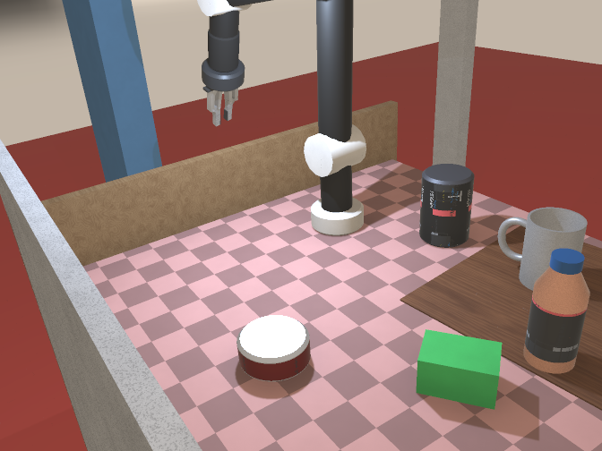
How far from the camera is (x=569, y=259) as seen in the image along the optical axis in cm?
58.5

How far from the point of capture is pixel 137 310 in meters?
0.778

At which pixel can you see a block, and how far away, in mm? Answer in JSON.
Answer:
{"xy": [459, 369], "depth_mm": 585}

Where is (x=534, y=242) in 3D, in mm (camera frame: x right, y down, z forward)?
(294, 22, 740)

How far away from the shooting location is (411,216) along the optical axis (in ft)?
3.188

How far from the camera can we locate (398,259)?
0.857m

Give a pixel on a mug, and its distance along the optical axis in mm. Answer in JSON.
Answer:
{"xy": [543, 239], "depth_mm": 728}

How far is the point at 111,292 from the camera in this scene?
32.32 inches

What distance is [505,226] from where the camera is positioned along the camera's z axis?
787 mm

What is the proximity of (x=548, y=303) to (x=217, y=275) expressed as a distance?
1.482 feet

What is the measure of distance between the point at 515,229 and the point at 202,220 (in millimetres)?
512

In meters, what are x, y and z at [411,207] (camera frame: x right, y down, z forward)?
(0.191, -0.032, 1.004)

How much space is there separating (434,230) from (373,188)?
236 millimetres

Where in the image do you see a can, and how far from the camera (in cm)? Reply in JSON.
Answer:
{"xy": [273, 348], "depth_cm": 64.0}

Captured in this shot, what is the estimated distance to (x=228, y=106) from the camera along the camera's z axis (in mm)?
1115

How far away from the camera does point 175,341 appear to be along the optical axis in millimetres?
714

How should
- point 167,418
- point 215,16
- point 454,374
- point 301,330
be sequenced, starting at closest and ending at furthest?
point 167,418
point 454,374
point 301,330
point 215,16

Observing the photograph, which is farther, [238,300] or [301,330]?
[238,300]

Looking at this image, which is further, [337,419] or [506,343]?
[506,343]

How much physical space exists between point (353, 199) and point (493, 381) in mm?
445
